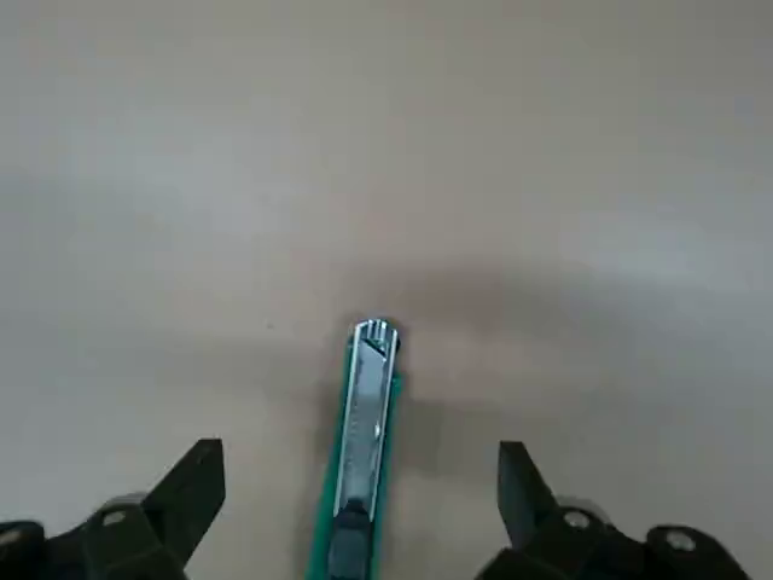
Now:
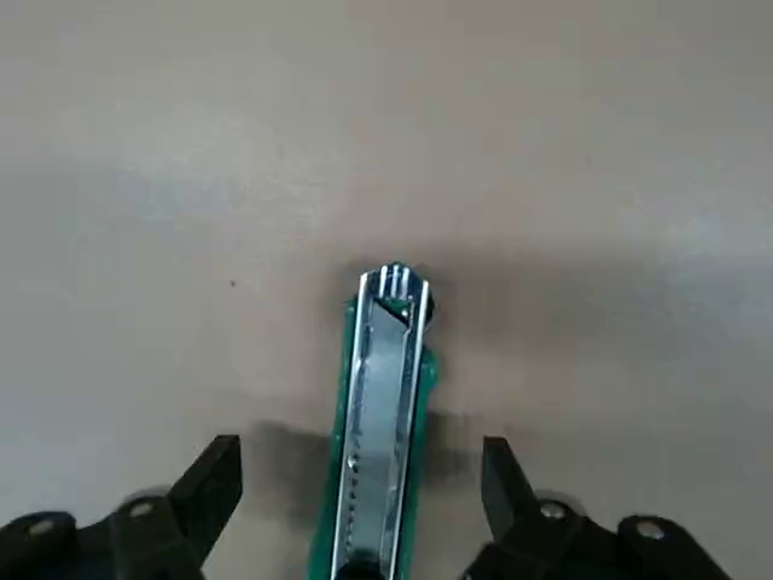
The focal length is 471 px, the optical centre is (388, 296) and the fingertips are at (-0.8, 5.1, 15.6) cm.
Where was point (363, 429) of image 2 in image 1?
[357, 417]
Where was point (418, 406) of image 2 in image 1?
[390, 407]
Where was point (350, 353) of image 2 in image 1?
[348, 374]
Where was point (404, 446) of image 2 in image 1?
[381, 432]
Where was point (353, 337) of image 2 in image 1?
[350, 365]
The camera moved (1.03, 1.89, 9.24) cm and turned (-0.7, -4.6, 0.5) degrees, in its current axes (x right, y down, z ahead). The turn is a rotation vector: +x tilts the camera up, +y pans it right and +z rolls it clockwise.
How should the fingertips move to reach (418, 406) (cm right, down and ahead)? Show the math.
In image 1: (390, 407)
Lens distortion: small, but the shift is too small to rely on once the turn is undone
Depth ≈ 13.8 cm
Right of the camera = (x - centre x) · depth / focal length = (418 - 388) · 13.8 / 471 = 0.9 cm
Down from the camera = (y - centre y) · depth / focal length = (406 - 296) · 13.8 / 471 = 3.2 cm
From the fingertips = (right, down, depth) - fingertips = (0.9, 3.2, 13.8) - (-0.8, 5.1, 15.6) = (1.7, -1.9, -1.8) cm
Between the fingers? no
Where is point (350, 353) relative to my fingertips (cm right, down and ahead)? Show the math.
In image 1: (348, 374)
Lens distortion: small
Without the rotation = (348, 374) rotated by (0.7, 4.6, -0.5) degrees = (387, 368)
Shift in x = 387 - 350 = 37 px
Pixels from centre = 387 - 388 = -1 px
Depth = (focal length · move right - pixels from centre · move ahead) / shift = (471 · 1.03 - (-1) · 9.24) / 37 = (485.13 - (-9.24)) / 37 = 494.37 / 37 = 13.4 cm
Right of the camera = (x - centre x) · depth / focal length = (350 - 388) · 13.4 / 471 = -1.1 cm
Down from the camera = (y - centre y) · depth / focal length = (353 - 296) · 13.4 / 471 = 1.6 cm
From the fingertips = (right, down, depth) - fingertips = (-1.1, 1.6, 13.4) - (-0.8, 5.1, 15.6) = (-0.3, -3.5, -2.2) cm
Between the fingers? no
